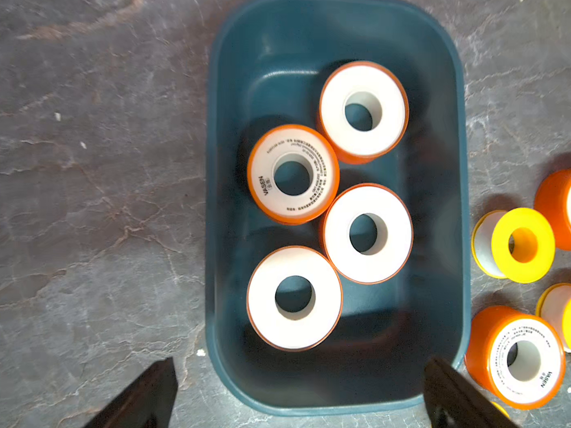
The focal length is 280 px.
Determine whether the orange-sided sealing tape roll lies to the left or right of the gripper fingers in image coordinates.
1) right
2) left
1
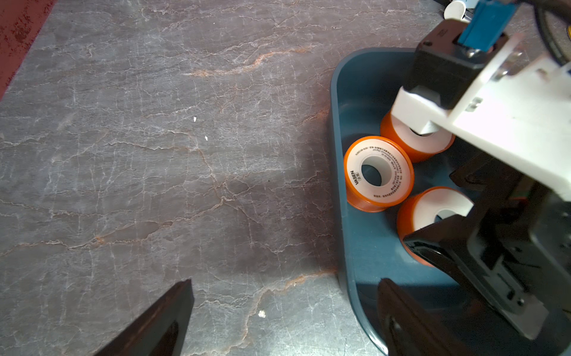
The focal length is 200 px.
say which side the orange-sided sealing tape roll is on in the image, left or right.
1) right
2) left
1
